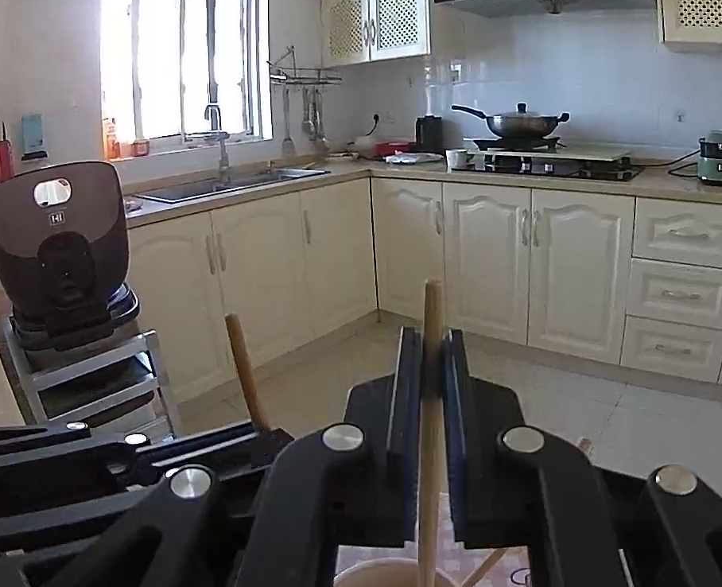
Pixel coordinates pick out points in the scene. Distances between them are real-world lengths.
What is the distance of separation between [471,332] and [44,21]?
2.25 meters

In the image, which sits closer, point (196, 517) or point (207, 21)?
point (196, 517)

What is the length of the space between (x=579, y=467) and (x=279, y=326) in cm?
197.0

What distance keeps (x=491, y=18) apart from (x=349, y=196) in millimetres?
1144

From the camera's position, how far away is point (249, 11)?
7.293ft

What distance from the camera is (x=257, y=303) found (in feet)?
6.22

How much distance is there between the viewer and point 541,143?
193.7 centimetres

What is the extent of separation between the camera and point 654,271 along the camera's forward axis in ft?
4.86

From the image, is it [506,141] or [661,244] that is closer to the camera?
[661,244]

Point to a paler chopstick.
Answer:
[430,467]

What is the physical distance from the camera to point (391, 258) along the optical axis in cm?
229.8

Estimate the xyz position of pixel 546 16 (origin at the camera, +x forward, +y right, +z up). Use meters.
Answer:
(1.894, 0.843, 1.276)

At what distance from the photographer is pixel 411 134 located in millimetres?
2610

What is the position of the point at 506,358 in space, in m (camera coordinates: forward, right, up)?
(1.999, 0.602, -0.283)

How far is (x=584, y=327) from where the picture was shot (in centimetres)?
174.0

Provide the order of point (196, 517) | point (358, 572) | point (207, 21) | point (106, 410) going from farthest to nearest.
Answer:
point (207, 21)
point (106, 410)
point (358, 572)
point (196, 517)

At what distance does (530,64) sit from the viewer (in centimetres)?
203.3

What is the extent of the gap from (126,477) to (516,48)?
242.0 cm
